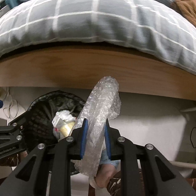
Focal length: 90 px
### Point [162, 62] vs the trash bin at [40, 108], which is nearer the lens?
point [162, 62]

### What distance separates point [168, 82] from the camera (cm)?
21.6

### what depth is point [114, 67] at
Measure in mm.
188

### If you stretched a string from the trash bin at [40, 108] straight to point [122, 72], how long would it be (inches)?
12.1

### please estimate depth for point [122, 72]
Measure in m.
0.201

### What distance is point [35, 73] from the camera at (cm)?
21.2

